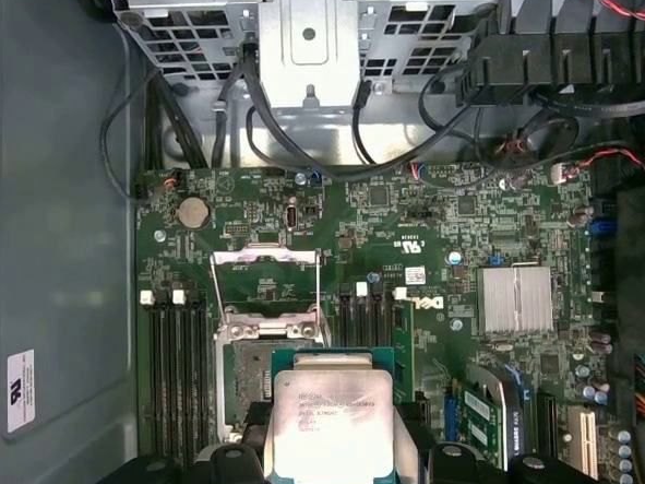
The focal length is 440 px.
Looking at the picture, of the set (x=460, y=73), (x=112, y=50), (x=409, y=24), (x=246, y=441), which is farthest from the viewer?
(x=460, y=73)

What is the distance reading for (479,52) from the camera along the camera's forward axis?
0.723 feet

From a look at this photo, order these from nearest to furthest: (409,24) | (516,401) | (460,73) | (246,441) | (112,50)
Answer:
(246,441) < (516,401) < (409,24) < (112,50) < (460,73)

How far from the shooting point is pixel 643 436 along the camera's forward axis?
0.894 feet

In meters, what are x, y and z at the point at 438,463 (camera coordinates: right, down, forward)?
(0.028, 0.053, 0.103)

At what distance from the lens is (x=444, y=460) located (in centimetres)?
10.5

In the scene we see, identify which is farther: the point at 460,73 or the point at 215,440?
the point at 460,73

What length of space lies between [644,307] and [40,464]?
1.033ft

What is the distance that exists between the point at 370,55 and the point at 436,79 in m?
0.047

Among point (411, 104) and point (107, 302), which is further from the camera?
point (411, 104)

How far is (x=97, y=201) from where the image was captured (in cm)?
24.1

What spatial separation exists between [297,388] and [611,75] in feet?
0.712

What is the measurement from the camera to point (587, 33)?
22.2cm

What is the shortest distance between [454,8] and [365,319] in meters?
0.183

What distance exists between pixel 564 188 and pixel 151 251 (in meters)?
0.279

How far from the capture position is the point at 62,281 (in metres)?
0.203

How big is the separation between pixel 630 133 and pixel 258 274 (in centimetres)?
24.0

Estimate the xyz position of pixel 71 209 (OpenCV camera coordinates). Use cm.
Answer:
(-12.6, -1.6, 21.3)

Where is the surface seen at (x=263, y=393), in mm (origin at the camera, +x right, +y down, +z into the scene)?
(-38, 98, 276)

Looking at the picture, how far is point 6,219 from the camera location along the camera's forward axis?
0.160 m

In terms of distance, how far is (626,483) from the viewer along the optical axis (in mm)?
280

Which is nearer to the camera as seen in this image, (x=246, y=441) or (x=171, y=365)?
(x=246, y=441)

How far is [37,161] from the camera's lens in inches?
7.21
